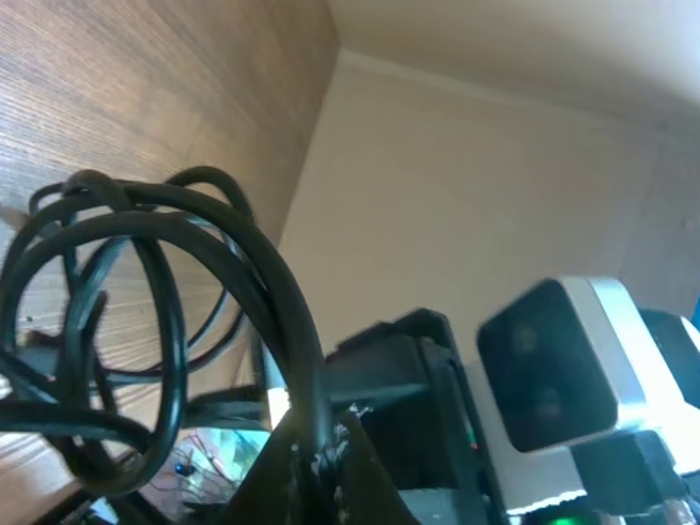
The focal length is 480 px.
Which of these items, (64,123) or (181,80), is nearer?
(64,123)

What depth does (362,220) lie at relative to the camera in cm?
96.7

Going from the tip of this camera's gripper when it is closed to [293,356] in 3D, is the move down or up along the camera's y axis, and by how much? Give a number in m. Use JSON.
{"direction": "up", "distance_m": 0.017}

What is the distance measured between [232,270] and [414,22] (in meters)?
0.819

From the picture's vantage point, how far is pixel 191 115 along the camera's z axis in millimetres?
495

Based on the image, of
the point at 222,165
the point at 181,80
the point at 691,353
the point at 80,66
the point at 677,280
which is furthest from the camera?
the point at 677,280

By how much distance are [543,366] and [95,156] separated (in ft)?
1.221

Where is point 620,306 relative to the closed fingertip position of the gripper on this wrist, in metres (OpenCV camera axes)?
(0.078, -0.022, 0.034)

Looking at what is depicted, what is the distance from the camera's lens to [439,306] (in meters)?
0.952

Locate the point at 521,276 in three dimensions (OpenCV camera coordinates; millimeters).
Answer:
(330, 27, 933)

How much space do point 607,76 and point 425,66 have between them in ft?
1.038

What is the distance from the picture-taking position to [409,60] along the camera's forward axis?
92.5cm

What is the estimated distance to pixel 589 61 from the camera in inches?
29.76

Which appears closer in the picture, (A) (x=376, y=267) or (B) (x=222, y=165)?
(B) (x=222, y=165)

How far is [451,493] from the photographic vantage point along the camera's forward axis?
14.1cm

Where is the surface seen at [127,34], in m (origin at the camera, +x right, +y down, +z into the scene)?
(-0.177, -0.182, 0.365)

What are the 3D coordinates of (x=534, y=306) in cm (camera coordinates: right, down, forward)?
(5.3, 1.3, 14.0)

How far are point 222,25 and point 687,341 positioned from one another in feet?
1.630

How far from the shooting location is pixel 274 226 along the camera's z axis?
0.919 meters

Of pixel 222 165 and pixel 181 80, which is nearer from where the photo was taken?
pixel 181 80

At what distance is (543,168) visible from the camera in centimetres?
92.2

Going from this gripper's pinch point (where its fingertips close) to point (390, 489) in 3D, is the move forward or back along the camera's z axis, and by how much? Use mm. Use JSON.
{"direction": "back", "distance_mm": 32}

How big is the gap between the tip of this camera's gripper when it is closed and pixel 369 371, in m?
0.057

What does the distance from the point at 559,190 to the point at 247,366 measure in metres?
0.732

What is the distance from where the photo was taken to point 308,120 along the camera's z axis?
2.971ft

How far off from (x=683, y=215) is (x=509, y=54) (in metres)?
0.440

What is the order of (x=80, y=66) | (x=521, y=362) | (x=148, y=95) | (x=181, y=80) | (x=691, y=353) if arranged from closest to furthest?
(x=521, y=362) < (x=691, y=353) < (x=80, y=66) < (x=148, y=95) < (x=181, y=80)
